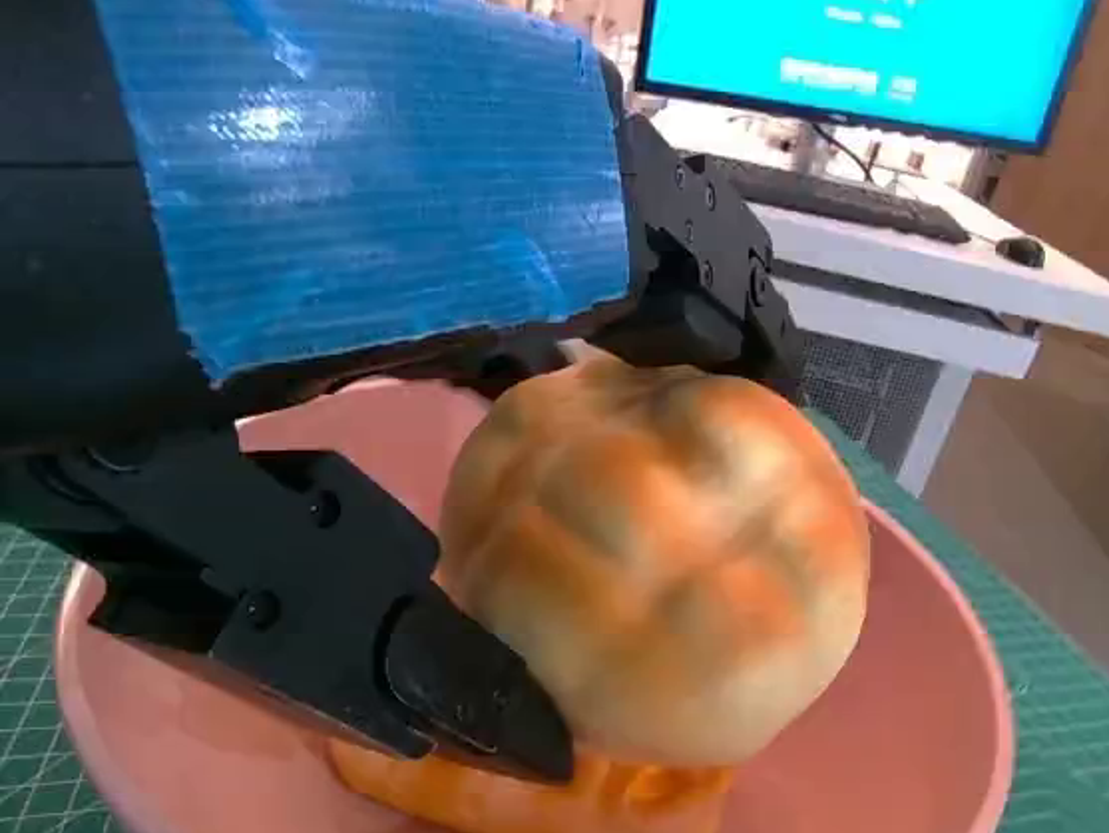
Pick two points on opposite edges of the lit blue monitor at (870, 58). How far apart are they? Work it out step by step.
Physical size ≈ 58.3 cm
Edges: (640, 58), (1076, 58)
Size in the image = 1076 − 640 = 436 px
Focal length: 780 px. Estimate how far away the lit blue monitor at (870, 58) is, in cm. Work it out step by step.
Distance from the camera = focal length × physical size ÷ size in the image = 780 × 58.3 ÷ 436 = 104.3 cm
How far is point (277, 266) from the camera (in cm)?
6.1
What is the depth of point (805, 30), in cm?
105.2
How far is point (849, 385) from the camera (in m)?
1.415
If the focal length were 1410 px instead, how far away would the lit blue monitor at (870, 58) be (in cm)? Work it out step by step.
Distance from the camera = focal length × physical size ÷ size in the image = 1410 × 58.3 ÷ 436 = 188.5 cm
